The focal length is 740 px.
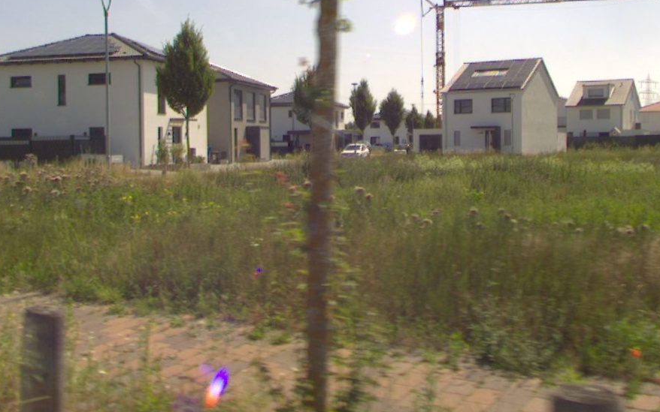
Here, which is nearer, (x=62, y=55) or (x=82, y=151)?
(x=82, y=151)

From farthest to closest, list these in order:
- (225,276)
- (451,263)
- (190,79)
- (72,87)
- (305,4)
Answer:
1. (72,87)
2. (190,79)
3. (225,276)
4. (451,263)
5. (305,4)

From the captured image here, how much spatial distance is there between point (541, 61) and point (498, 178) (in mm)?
54333

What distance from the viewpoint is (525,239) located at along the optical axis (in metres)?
5.90

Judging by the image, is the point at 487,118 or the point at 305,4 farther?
the point at 487,118

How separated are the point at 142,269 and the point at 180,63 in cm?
2057

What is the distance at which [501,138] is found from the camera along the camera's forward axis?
6773cm

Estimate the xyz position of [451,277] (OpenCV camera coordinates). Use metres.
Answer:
(0.92, 0.52, 5.71)

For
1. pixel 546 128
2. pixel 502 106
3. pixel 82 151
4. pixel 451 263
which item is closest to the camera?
pixel 451 263

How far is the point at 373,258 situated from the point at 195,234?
206 cm

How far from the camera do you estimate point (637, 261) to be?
5392 mm

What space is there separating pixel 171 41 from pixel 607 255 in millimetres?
23531

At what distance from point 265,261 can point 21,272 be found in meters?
2.83

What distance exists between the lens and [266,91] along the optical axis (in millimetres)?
63557

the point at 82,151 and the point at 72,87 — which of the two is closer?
the point at 82,151

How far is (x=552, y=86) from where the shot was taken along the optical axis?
247ft

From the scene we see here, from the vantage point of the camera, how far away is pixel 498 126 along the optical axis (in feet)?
223

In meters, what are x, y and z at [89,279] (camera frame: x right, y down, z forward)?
(-2.29, 0.68, 7.01)

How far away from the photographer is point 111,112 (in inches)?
1643

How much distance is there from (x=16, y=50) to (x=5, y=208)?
3825 cm

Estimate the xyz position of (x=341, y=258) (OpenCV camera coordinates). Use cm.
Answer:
(10, 43, 634)

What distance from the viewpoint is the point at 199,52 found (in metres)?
26.8

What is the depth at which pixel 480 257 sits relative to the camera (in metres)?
5.88
